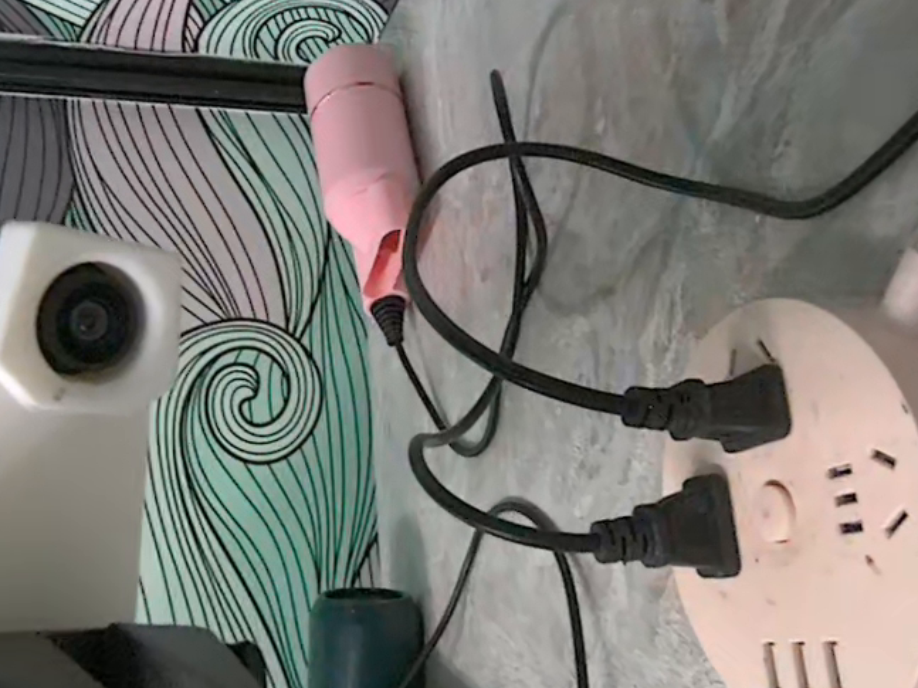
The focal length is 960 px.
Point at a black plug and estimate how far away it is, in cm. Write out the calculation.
Pixel: (738, 412)
Endpoints: (638, 427), (787, 401)
Apparent size = √((787 − 638)² + (427 − 401)²) = 151 px
Actual size ≈ 4.1 cm
Distance from the camera = focal length × actual size ÷ apparent size = 960 × 4.1 ÷ 151 = 26.1 cm
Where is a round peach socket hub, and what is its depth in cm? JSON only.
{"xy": [871, 624], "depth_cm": 22.2}
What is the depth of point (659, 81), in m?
0.36
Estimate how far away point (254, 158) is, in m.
0.81
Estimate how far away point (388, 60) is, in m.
0.66
